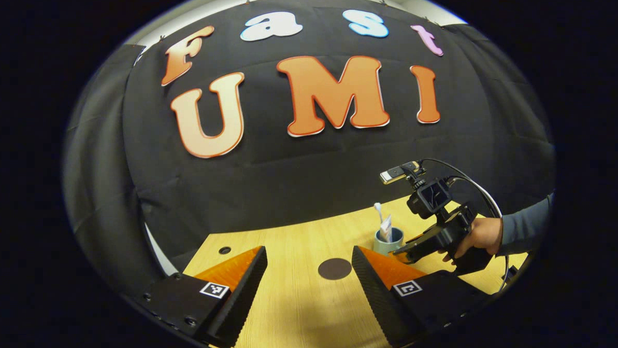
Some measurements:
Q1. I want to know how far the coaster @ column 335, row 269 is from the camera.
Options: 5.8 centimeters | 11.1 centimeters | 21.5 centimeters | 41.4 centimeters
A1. 41.4 centimeters

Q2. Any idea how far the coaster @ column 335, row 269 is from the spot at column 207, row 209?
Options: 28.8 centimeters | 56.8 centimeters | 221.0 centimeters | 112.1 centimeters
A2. 56.8 centimeters

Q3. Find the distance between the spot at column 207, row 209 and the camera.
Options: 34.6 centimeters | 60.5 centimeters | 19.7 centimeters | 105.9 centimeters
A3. 60.5 centimeters

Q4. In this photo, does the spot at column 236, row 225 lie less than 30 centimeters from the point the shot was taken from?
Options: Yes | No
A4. No

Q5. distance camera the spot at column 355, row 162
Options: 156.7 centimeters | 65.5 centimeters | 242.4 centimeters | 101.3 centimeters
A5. 65.5 centimeters

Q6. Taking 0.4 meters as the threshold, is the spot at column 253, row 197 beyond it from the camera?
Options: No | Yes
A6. Yes

